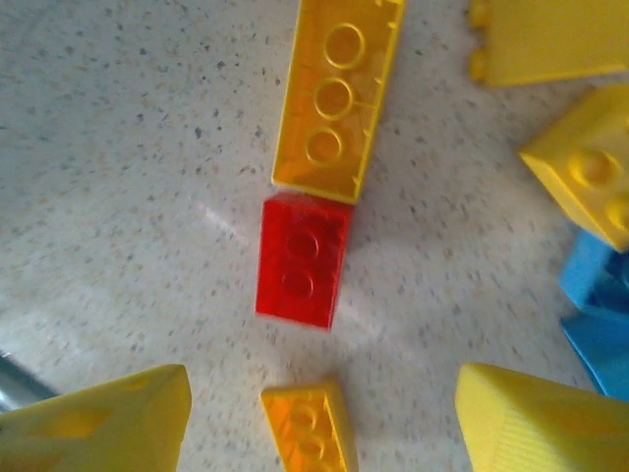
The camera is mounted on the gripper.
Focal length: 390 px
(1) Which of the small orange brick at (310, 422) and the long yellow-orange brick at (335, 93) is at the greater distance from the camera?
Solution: The small orange brick is further away.
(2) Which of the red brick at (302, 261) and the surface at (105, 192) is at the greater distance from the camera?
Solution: The surface at (105, 192) is further away.
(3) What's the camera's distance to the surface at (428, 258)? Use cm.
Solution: 15.6 cm, roughly.
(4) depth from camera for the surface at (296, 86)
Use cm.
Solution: Somewhere near 12.6 cm.
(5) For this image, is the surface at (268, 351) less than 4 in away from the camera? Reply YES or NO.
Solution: NO
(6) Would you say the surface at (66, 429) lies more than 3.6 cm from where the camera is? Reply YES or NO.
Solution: YES
